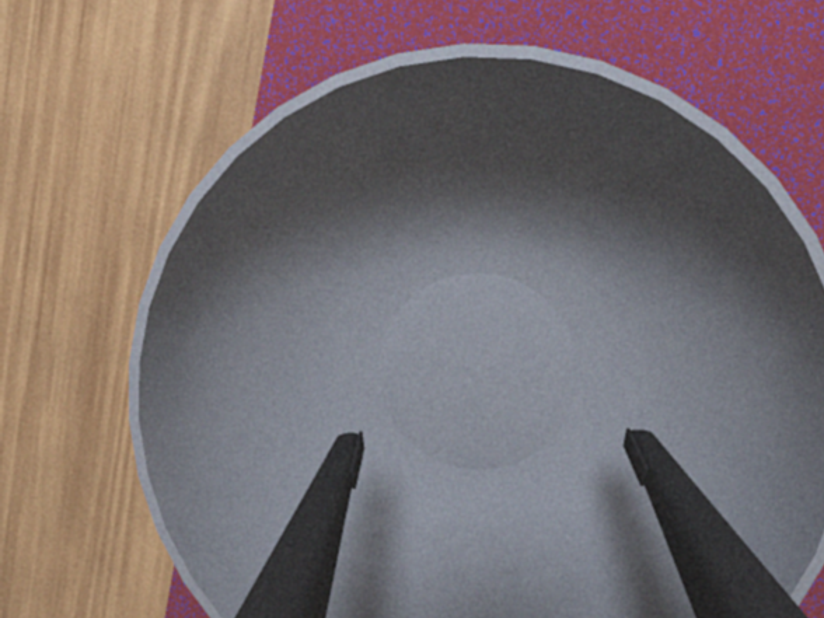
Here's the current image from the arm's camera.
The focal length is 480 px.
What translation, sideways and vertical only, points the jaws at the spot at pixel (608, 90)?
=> 1.1 inches to the right; 3.5 inches up
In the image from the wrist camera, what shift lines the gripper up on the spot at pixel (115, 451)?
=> 6.2 inches to the left; 2.2 inches down
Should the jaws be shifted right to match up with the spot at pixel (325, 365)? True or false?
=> false
